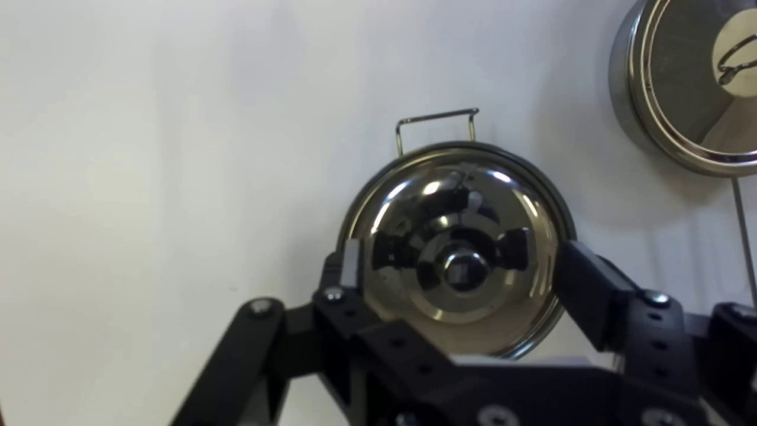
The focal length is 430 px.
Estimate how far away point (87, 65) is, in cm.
20.2
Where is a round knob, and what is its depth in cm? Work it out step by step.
Location: (466, 267)
Edge pixels: (448, 254), (479, 285)
Size in pixels = √((479 − 448)² + (285 − 254)²) = 44 px
Physical size ≈ 1.7 cm
Distance from the camera = focal length × physical size / size in pixels = 430 × 1.7 / 44 = 16.6 cm
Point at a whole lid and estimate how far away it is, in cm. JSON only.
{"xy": [692, 54], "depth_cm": 17.5}
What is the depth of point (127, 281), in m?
0.22
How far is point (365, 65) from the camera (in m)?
0.20
